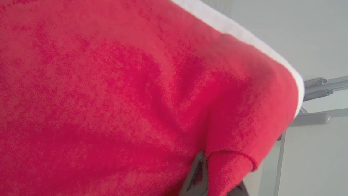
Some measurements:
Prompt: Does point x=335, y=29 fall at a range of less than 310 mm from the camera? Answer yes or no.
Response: no

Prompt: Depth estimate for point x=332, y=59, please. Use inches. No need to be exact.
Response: 23 in or so.

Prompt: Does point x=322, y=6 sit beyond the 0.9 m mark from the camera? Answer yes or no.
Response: no

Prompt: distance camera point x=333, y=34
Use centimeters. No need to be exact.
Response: Roughly 53 cm.

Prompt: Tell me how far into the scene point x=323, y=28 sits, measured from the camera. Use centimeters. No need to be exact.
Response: It's 53 cm away.

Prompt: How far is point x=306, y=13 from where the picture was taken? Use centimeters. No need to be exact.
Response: Point x=306, y=13 sits about 52 cm away.

